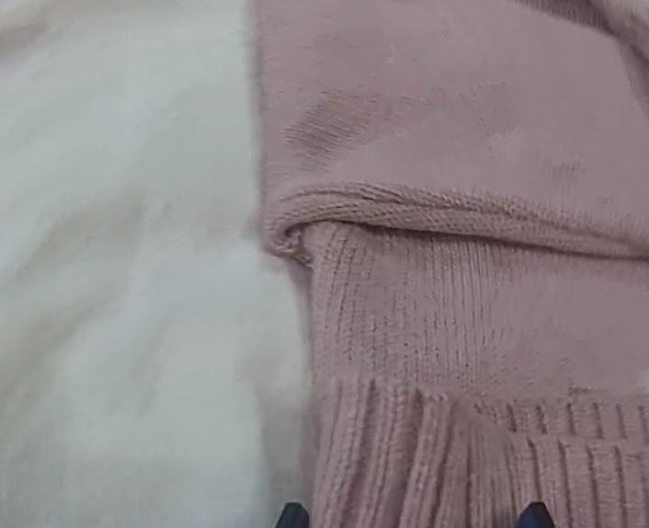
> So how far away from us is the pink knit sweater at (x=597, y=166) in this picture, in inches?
7.6 in or so.
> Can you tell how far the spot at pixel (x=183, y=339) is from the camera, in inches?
Somewhere near 5.9 in.
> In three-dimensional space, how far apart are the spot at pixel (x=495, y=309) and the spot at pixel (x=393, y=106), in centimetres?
About 8.3 cm, straight-line.
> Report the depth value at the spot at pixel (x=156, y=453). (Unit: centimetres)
It's 13.1 cm away.
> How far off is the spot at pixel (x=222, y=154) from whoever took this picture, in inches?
Roughly 7.2 in.
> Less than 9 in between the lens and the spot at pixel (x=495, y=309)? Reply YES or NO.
YES
